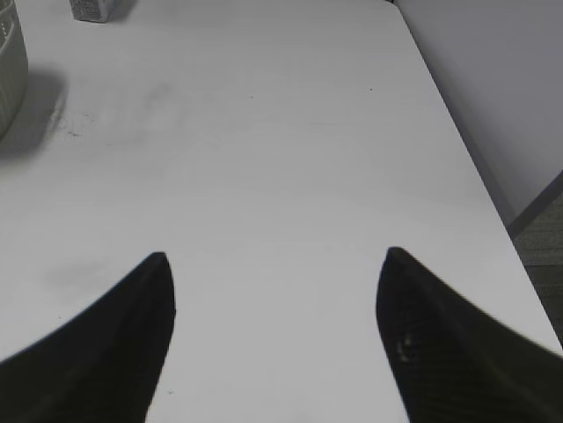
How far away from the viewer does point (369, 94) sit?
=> 516 millimetres
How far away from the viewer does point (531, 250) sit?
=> 1244 millimetres
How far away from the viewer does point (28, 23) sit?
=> 535 millimetres
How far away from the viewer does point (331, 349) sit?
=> 312 millimetres
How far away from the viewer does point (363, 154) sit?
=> 448 millimetres
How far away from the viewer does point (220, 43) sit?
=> 551 millimetres
